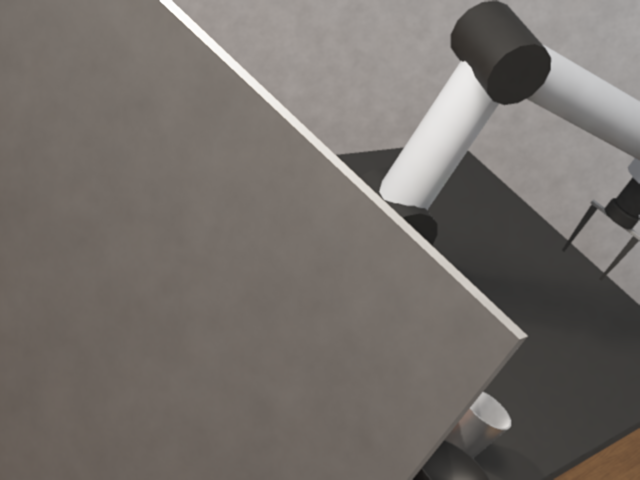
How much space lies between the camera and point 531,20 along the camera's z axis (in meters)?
5.182

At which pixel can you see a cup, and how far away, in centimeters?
(480,425), 229.9 centimeters

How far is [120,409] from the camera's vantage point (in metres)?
1.823

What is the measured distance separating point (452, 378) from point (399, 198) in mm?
894

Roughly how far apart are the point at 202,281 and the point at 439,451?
0.636 metres

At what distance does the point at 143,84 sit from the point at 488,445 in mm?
867

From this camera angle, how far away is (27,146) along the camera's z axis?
185.4cm

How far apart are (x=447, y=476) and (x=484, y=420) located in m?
0.154

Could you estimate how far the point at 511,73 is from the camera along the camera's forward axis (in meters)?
2.347

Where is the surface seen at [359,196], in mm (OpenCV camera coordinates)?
(40, -44, 1637)

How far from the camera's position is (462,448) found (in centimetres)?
232.7

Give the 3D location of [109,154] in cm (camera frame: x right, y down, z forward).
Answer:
(-23.6, -9.6, 179.5)

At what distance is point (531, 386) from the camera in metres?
2.672

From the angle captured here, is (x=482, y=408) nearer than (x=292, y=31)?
Yes

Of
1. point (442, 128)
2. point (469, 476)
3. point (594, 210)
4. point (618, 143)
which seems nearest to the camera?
point (469, 476)

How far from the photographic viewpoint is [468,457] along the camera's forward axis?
2.253m

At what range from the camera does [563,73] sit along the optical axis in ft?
7.996
